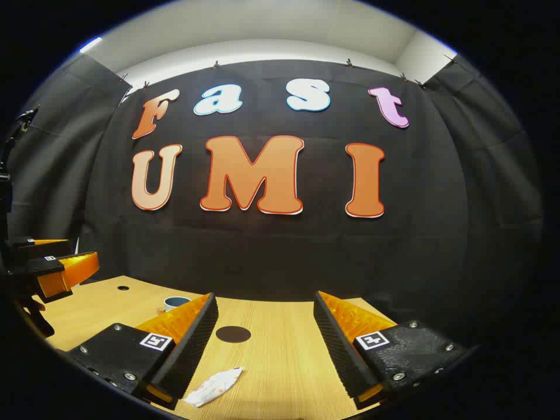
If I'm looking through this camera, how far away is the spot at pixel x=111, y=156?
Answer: roughly 57.4 centimeters
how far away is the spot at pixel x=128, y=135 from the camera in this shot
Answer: roughly 60.1 centimeters
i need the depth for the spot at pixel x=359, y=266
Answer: roughly 53.8 centimeters
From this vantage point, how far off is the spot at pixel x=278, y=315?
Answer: roughly 44.0 centimeters
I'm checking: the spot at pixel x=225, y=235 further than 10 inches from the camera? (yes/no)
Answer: yes
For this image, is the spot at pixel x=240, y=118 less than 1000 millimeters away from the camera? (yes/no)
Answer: yes
